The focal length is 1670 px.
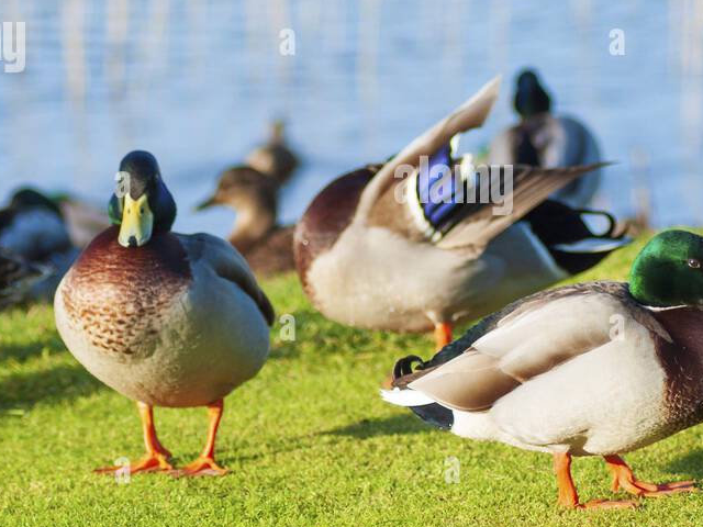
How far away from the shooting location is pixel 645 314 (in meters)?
4.44

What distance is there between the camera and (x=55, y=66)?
15.0 meters

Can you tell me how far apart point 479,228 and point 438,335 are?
0.50 m

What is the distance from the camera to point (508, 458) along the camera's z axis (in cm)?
512

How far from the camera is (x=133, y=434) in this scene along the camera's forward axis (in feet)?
18.7

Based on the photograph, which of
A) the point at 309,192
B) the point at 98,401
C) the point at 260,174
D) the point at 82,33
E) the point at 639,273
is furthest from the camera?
the point at 82,33

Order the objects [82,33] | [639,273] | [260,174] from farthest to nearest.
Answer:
[82,33]
[260,174]
[639,273]

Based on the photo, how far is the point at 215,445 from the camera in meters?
5.51

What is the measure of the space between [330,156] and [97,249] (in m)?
8.09

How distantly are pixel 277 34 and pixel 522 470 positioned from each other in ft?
31.7

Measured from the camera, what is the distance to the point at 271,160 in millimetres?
11569

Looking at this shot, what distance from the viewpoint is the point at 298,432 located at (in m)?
5.58

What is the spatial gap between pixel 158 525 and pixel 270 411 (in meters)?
1.18

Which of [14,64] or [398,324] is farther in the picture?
[14,64]

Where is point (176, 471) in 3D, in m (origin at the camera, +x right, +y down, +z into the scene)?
(-0.53, 0.64, 5.18)

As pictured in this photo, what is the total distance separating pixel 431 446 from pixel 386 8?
35.6 feet

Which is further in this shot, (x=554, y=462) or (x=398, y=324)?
(x=398, y=324)

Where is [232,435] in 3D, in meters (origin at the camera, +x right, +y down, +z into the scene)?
(-0.39, 0.57, 5.60)

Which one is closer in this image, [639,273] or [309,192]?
[639,273]

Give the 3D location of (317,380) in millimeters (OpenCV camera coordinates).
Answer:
(-123, 432, 6218)

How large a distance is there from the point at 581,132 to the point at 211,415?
4047mm

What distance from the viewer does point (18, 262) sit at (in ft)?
22.5

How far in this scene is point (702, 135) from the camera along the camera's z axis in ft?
42.3
